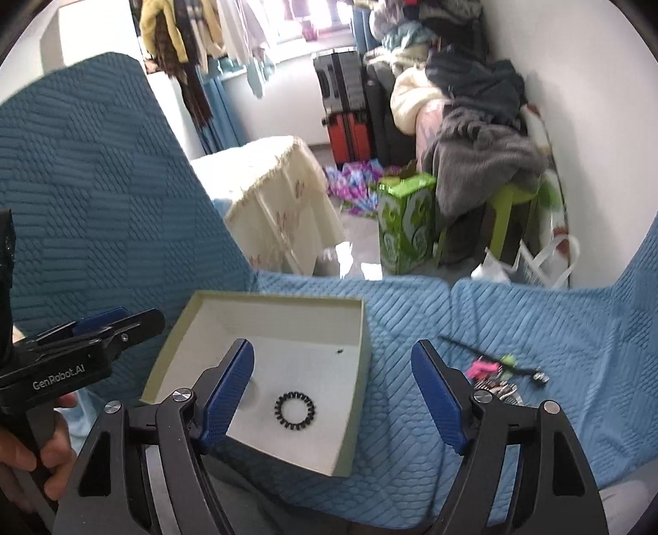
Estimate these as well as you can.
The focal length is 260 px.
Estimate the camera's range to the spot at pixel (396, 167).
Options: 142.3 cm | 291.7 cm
142.3 cm
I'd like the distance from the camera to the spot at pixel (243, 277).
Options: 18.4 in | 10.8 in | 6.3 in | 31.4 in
18.4 in
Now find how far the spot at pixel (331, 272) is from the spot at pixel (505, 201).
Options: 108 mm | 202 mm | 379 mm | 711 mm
711 mm
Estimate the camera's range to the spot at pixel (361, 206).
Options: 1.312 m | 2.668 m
1.312 m
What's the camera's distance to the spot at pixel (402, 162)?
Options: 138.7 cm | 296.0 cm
138.7 cm
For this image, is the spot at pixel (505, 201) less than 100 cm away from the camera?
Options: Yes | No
Yes
